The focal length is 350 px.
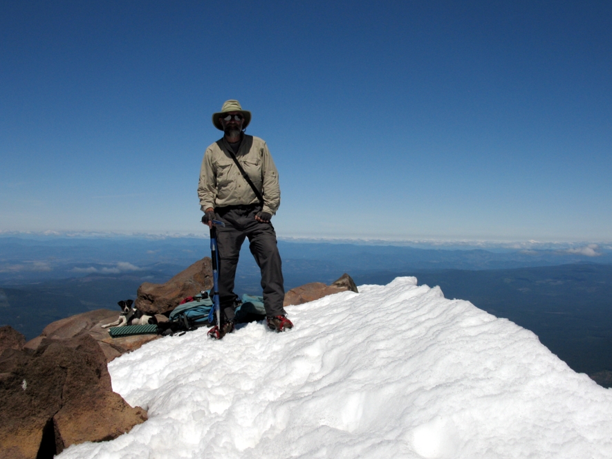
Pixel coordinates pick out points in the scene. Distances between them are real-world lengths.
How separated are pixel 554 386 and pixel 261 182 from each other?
5849 millimetres

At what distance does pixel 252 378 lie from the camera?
17.4ft

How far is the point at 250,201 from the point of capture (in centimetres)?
727

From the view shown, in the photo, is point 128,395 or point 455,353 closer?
point 455,353

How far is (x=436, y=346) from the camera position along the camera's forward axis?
14.1 ft

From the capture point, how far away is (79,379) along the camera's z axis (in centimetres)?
416

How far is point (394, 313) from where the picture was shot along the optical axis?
622 centimetres

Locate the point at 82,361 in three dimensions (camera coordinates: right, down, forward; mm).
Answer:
(-2661, 1568, 4267)

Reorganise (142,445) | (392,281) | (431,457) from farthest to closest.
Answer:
(392,281) → (142,445) → (431,457)

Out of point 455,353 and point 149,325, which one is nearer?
point 455,353

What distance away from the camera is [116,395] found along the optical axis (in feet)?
14.2

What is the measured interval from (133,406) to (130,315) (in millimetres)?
6767

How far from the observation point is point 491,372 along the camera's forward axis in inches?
140

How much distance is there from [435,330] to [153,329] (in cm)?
714

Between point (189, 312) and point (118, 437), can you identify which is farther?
point (189, 312)

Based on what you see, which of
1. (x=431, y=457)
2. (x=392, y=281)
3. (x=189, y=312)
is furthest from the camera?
(x=392, y=281)

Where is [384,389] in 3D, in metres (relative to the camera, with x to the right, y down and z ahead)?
(0.87, 1.77, 3.89)

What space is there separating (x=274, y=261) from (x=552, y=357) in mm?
4905

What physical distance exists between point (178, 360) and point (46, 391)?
2.31 m

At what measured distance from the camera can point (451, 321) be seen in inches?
191

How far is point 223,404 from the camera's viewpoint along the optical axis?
458 centimetres

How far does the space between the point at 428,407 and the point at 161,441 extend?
277 cm

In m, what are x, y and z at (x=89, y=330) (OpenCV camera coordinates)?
(-6.22, 2.89, 10.28)
